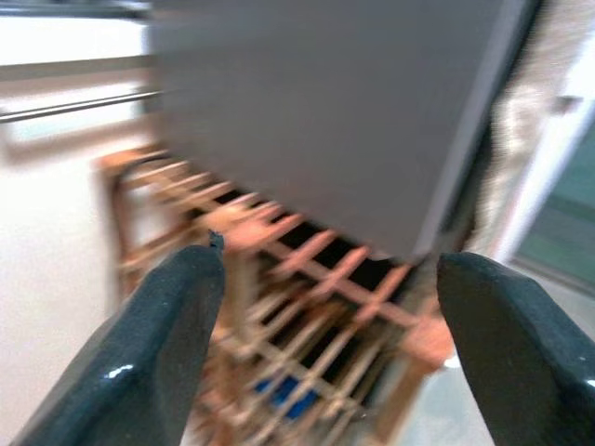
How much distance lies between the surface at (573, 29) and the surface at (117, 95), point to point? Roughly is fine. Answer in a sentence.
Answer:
The segment joining the surface at (573, 29) and the surface at (117, 95) has a length of 50 cm.
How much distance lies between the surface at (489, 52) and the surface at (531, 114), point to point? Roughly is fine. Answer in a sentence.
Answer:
The segment joining the surface at (489, 52) and the surface at (531, 114) has a length of 6 cm.
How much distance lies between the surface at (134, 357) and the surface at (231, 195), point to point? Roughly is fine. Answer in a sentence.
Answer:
The segment joining the surface at (134, 357) and the surface at (231, 195) has a length of 49 cm.
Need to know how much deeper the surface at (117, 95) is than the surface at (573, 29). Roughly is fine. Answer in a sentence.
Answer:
Behind the surface at (573, 29), at a greater camera distance, sits the surface at (117, 95), by 24 cm.
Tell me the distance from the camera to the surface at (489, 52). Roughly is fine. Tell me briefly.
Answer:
The surface at (489, 52) sits 28 cm from the camera.
